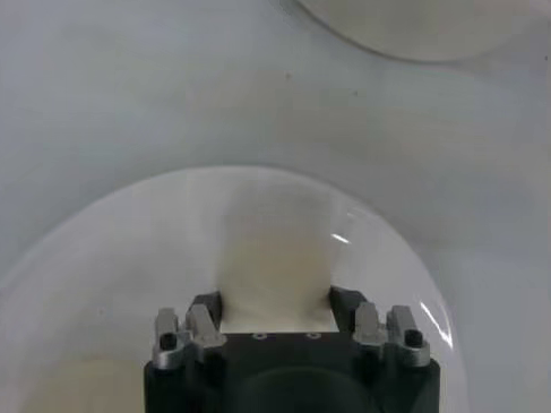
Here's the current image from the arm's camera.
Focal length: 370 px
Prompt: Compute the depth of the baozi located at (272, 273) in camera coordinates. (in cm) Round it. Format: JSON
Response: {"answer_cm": 23}

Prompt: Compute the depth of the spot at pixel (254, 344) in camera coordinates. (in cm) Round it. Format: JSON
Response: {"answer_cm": 16}

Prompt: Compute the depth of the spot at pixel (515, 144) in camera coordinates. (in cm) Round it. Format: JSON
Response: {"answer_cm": 30}

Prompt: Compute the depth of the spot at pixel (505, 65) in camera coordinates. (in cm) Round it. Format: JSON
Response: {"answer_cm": 31}

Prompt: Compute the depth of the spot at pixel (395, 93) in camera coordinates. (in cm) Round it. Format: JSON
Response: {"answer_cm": 28}

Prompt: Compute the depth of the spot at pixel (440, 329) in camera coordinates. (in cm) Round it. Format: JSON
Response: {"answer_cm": 25}

